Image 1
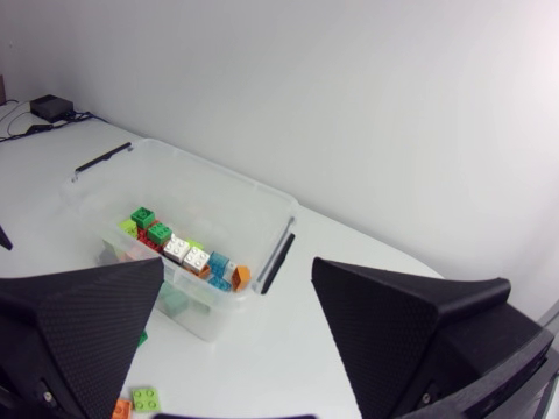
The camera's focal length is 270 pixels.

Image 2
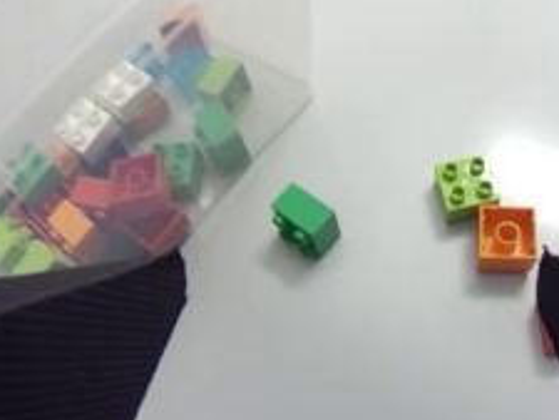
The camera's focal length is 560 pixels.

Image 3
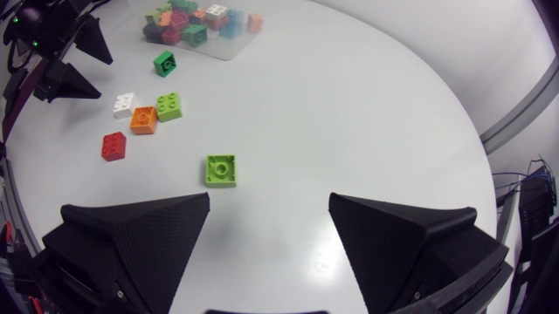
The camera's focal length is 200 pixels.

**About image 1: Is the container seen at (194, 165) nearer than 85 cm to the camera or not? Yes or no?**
yes

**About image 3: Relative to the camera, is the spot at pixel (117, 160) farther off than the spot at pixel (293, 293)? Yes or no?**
yes

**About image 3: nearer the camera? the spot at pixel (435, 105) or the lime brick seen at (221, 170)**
the lime brick seen at (221, 170)

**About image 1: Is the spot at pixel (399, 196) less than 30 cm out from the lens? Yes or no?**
no

